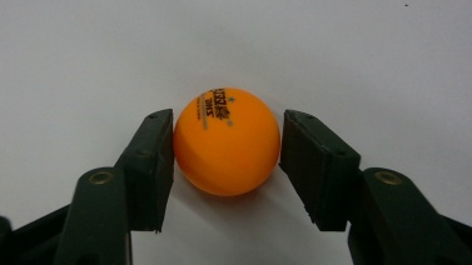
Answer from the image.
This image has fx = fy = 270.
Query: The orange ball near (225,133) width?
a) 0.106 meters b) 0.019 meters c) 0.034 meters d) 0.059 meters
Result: c
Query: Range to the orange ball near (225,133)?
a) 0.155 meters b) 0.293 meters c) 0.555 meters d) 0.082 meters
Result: d
